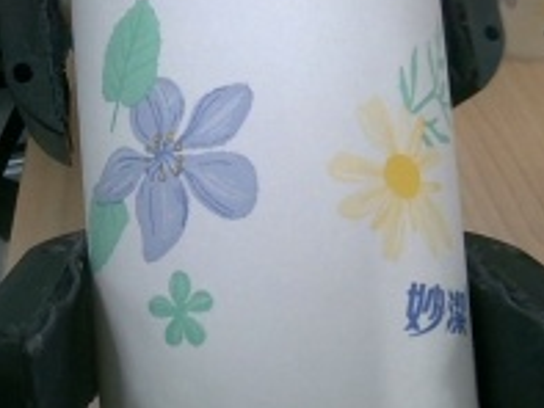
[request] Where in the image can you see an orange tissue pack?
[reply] no orange tissue pack in view
[request] Give a pixel on the cup, and its distance along the optical axis in cm.
[reply] column 277, row 227, 6.9 cm
